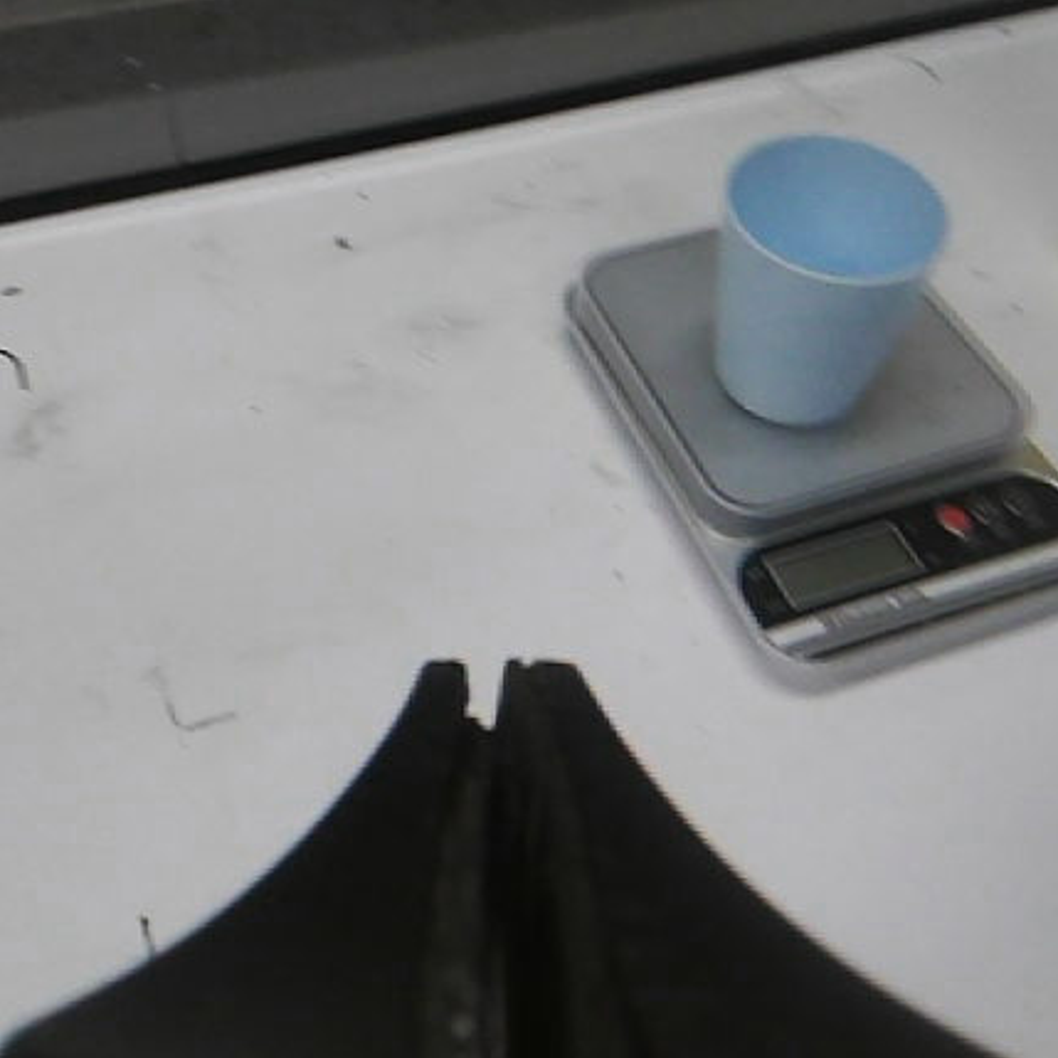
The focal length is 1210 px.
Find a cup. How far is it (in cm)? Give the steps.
Pixel: (832, 237)
Edges: (766, 419), (859, 140)
Size in pixels = √((859 - 766)² + (419 - 140)²) = 294 px
True size ≈ 10.3 cm
Depth = focal length × true size / size in pixels = 1210 × 10.3 / 294 = 42.4 cm
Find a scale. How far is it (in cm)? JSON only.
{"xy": [859, 533], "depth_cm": 44.4}
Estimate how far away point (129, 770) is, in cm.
39.5
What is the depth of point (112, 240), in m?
0.56
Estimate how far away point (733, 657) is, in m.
0.43
